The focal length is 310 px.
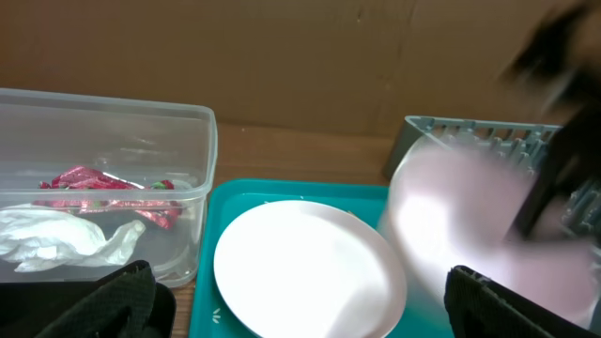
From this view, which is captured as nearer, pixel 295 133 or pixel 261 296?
pixel 261 296

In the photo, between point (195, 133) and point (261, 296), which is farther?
point (195, 133)

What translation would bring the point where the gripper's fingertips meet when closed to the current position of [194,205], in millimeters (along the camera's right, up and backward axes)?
(-80, 7, -136)

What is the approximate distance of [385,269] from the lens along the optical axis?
1.037ft

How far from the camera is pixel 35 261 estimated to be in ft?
0.773

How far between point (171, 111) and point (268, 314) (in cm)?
24.6

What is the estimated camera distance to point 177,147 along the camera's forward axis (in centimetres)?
37.8

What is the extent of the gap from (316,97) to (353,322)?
0.436 metres

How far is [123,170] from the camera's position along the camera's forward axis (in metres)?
0.384

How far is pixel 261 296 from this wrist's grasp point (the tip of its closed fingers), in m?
0.196

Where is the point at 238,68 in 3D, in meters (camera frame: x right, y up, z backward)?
(-0.115, 0.184, -0.550)

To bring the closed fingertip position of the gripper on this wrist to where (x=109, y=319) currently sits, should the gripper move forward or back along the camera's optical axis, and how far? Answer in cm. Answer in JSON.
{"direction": "back", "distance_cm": 2.1}

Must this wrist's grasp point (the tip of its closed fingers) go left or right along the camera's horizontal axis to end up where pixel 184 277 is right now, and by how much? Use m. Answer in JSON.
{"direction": "left", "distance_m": 0.104}

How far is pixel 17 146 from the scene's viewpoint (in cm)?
34.1

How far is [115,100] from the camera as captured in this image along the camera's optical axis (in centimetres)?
34.1

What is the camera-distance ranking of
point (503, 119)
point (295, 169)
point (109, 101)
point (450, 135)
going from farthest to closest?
point (503, 119)
point (450, 135)
point (295, 169)
point (109, 101)

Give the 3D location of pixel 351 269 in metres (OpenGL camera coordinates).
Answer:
(0.052, -0.104, -0.317)

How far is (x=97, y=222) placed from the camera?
248mm

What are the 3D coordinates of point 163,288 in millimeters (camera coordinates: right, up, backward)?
(-99, -86, -218)

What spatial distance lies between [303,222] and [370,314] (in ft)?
0.420

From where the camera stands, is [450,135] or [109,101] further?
[450,135]

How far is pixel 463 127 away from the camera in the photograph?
0.544 metres

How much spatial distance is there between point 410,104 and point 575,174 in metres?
0.485

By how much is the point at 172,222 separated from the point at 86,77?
434 millimetres

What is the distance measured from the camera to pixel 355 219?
1.182ft

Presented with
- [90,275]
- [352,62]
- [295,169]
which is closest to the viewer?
[90,275]

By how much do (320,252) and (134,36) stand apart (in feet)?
1.506
